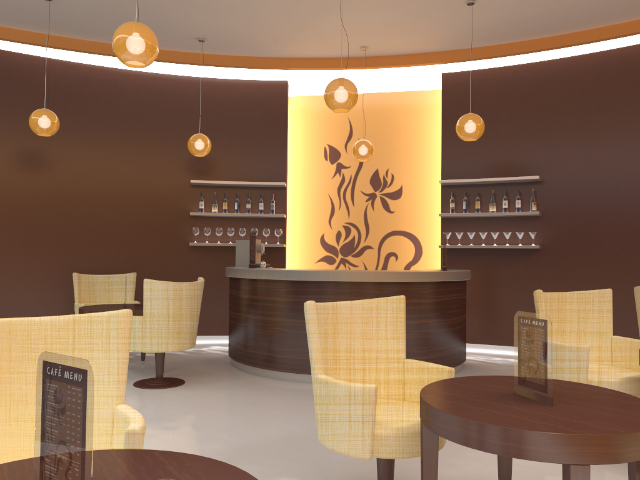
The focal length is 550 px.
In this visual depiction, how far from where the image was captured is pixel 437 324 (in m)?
5.62

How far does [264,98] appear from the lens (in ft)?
26.4

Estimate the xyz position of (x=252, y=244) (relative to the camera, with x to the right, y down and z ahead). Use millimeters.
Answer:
(-766, 53, 6262)

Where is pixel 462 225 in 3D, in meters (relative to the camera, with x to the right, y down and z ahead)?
(1.93, -0.19, 7.51)

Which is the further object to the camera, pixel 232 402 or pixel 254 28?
pixel 254 28

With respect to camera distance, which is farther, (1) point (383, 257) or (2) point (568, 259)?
(1) point (383, 257)

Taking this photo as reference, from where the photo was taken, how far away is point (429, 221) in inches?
330

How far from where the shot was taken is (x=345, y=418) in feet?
7.96

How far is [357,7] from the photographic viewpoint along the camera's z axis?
6.15 metres

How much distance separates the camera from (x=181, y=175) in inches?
309

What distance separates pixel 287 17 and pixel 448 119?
2616mm

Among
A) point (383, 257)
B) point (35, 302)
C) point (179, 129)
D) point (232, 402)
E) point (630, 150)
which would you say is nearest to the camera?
point (232, 402)

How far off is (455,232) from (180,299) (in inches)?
159

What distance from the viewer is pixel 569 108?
6.98 metres

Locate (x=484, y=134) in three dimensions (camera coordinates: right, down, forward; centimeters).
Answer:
(221, -141, 745)

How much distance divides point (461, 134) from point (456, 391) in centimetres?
411

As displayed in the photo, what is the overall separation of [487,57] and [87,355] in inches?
259

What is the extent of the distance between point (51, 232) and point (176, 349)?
3.25 metres

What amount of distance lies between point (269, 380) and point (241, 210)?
3.16 m

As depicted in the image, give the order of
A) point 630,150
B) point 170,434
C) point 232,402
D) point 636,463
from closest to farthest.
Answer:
point 636,463, point 170,434, point 232,402, point 630,150

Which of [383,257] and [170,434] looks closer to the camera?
[170,434]

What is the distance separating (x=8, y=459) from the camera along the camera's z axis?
1969 millimetres

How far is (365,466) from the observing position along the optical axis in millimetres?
3250
